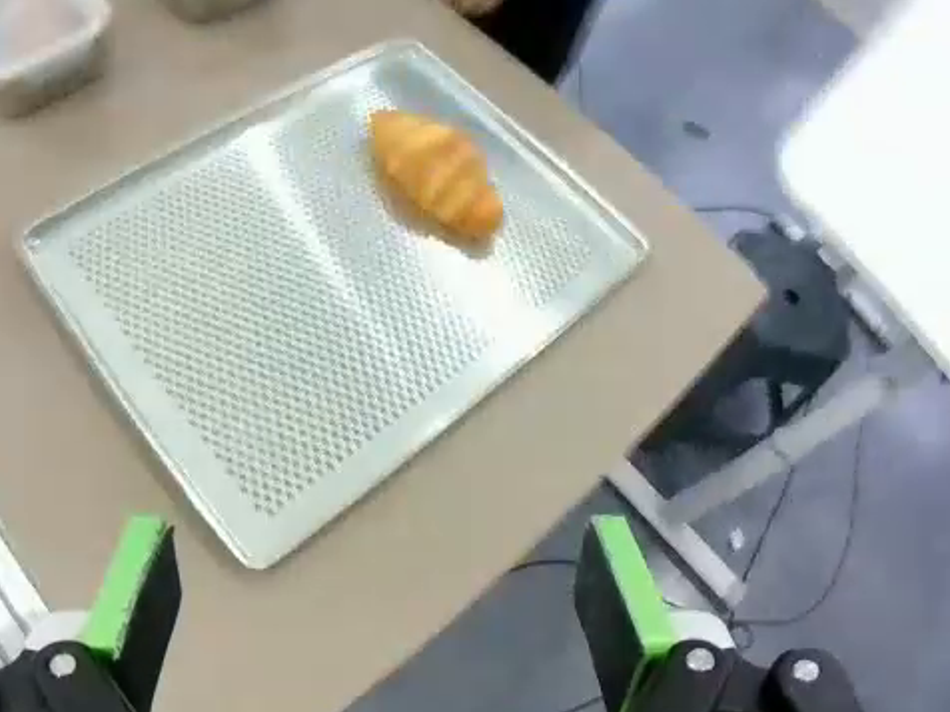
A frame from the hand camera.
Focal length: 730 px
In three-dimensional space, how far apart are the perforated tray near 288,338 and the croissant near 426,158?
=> approximately 17.2 centimetres
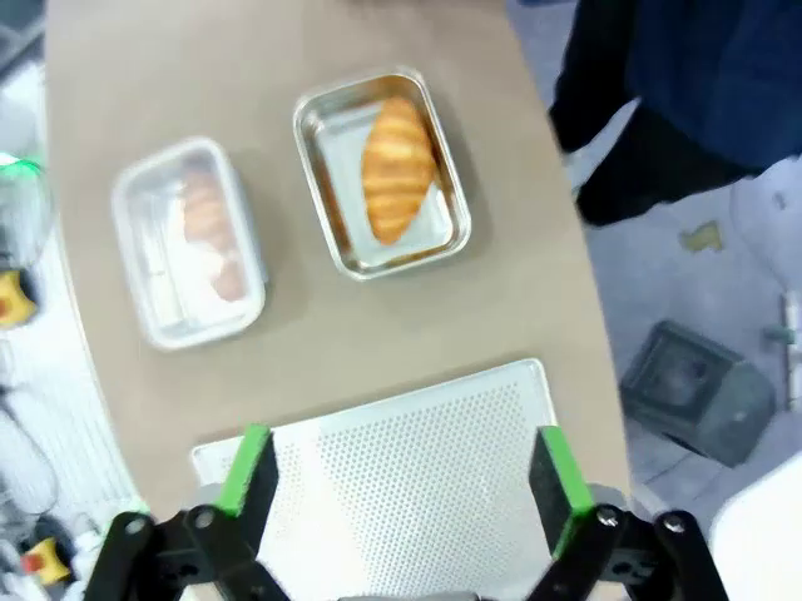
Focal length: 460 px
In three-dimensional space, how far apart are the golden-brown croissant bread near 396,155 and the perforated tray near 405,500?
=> approximately 36.5 centimetres
